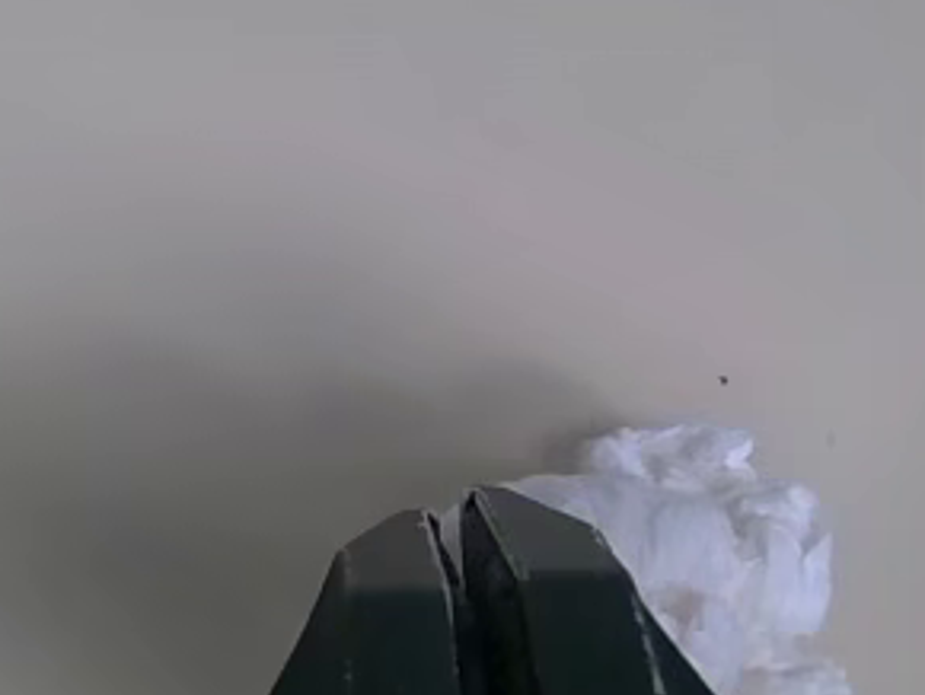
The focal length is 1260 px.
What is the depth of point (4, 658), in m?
0.104
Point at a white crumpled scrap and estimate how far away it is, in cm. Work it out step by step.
Pixel: (719, 569)
Edge pixels: (606, 431), (854, 689)
Size in the image = √((854 - 606)² + (689 - 431)²) = 358 px
Real size ≈ 3.4 cm
Distance from the camera = focal length × real size / size in the image = 1260 × 3.4 / 358 = 12.0 cm
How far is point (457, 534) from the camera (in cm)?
10.3
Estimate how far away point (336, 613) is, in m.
0.075
